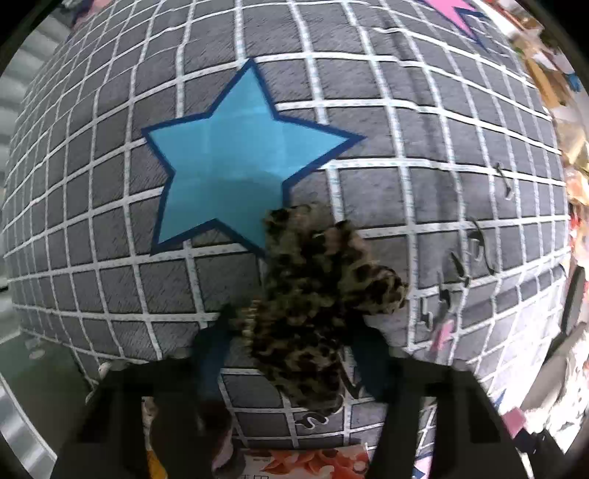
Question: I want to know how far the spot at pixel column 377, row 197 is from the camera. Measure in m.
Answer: 0.127 m

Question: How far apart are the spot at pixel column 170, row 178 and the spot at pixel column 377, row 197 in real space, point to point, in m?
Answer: 0.130 m

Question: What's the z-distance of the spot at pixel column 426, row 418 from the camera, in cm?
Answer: 14.9 cm

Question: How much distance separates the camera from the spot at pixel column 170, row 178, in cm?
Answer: 12.5 cm

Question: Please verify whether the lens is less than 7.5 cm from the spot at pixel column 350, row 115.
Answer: no

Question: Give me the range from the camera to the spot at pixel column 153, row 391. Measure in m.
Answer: 0.057 m

